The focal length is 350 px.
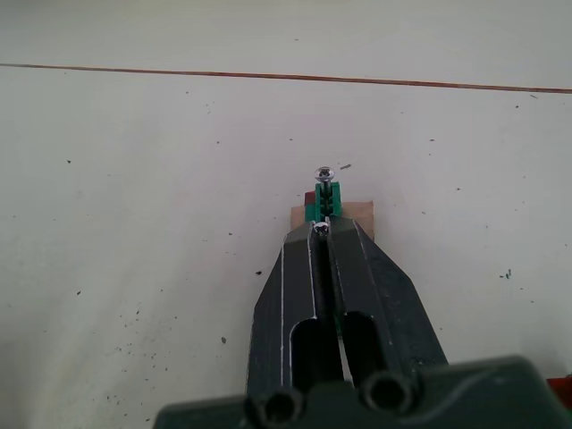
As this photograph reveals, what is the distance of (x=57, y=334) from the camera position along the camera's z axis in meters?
0.11

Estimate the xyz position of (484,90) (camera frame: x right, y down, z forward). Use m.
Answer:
(0.088, -0.053, 0.153)

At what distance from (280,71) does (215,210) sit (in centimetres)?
8.4

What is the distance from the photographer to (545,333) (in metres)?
0.09

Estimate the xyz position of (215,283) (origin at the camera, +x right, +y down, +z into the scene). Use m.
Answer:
(-0.022, 0.023, 0.112)

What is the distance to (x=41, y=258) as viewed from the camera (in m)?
0.12

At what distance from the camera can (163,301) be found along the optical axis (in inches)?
4.35

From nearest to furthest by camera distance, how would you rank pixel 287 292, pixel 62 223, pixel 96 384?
pixel 287 292 < pixel 96 384 < pixel 62 223

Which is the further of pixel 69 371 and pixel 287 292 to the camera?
pixel 69 371

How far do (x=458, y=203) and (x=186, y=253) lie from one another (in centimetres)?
9.3

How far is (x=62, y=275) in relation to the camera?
0.12 metres

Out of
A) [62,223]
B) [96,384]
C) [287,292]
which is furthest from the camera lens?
[62,223]

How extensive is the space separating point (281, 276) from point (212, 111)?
0.11m

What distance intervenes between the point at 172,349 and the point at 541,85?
183 mm

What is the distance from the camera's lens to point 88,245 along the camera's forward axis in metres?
0.13

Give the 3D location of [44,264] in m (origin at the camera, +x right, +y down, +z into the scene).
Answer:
(-0.085, 0.018, 0.123)

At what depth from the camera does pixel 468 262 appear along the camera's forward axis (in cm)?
10.4

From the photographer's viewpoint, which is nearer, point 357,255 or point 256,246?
point 357,255

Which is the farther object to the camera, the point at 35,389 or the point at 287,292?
the point at 35,389

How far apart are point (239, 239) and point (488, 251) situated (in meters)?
0.08

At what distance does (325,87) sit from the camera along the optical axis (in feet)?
0.53

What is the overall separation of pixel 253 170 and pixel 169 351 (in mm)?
70

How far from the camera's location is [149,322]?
10.7cm
